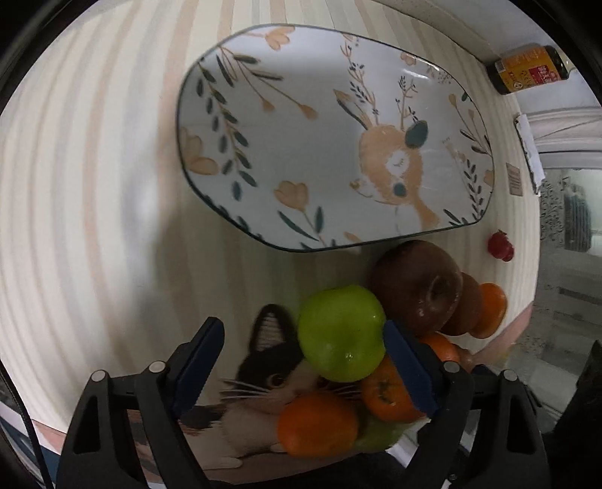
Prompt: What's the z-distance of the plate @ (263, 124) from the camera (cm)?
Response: 11.3 cm.

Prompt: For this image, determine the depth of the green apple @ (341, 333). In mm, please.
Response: 120 mm.

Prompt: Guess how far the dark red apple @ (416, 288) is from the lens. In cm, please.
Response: 12.8 cm.

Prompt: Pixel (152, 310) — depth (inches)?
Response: 4.6 in.

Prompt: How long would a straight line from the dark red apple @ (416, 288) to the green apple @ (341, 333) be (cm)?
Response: 5.4 cm.

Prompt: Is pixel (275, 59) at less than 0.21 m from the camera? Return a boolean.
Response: True

